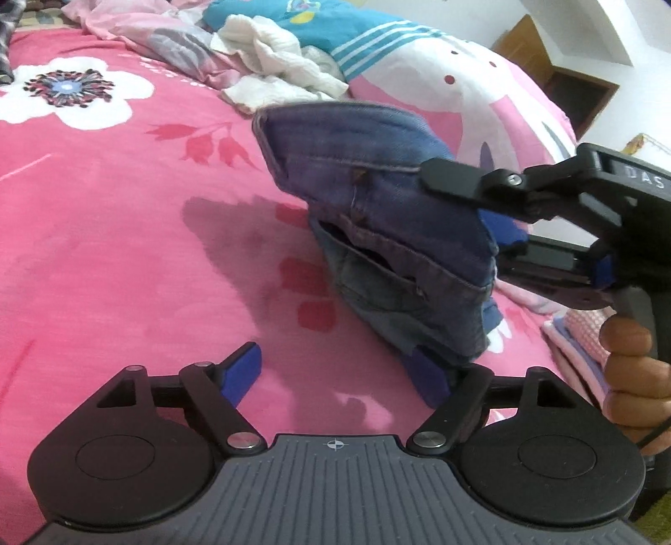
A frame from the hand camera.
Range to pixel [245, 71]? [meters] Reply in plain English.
Looking through the camera, pixel [245, 71] is about 0.450 m away.

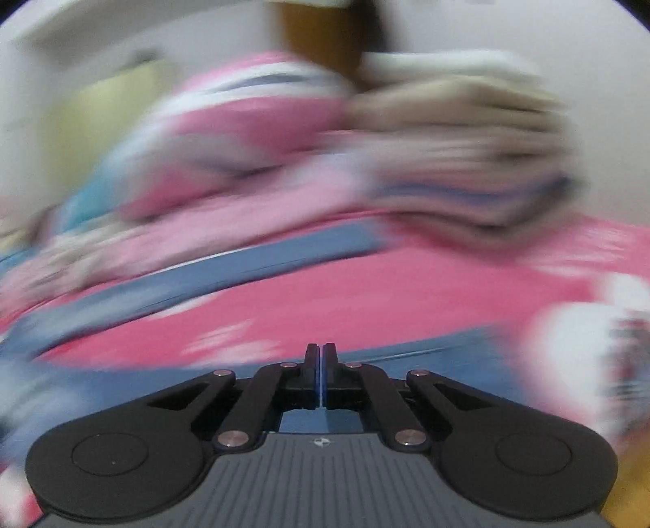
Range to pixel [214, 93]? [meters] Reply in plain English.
Looking through the camera, pixel [214, 93] is about 0.576 m away.

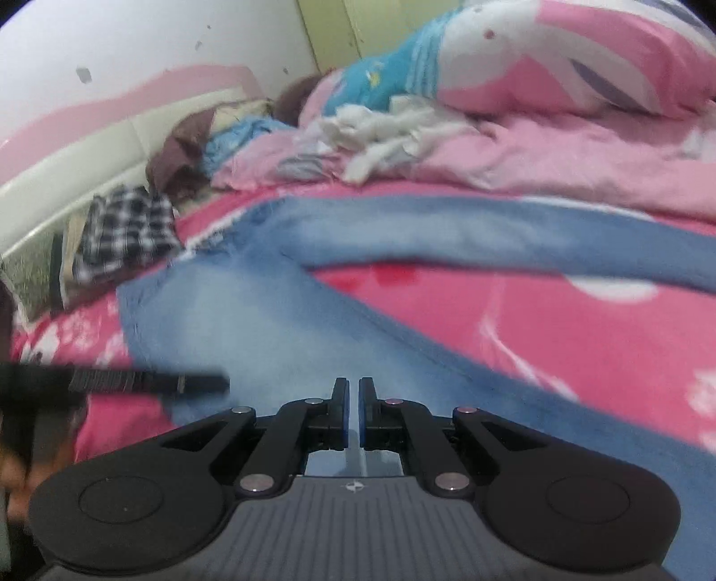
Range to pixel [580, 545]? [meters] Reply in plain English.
Looking through the camera, pixel [580, 545] is about 0.034 m away.

